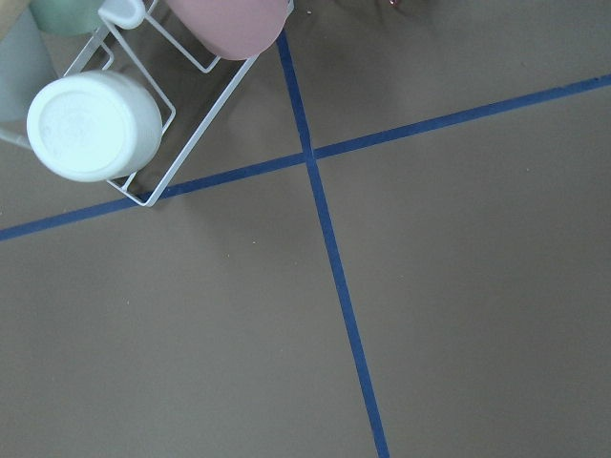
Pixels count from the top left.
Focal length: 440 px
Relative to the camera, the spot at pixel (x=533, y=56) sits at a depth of 40.3 centimetres.
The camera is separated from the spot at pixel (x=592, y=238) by 39.8 centimetres.
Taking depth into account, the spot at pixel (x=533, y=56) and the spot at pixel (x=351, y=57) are 16.5 centimetres apart.
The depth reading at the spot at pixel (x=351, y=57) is 40.8 centimetres.
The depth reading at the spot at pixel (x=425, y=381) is 40.0 centimetres.
